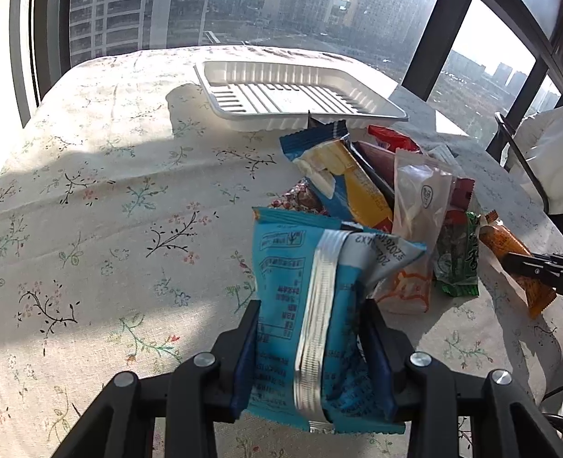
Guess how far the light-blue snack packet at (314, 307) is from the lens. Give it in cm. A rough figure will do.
Estimated at 9cm.
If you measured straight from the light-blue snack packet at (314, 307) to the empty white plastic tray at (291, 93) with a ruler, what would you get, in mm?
Looks like 355mm.
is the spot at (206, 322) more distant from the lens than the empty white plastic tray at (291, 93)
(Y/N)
N
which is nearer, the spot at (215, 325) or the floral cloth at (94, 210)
The spot at (215, 325), I think.
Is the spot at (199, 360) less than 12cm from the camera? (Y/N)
Y
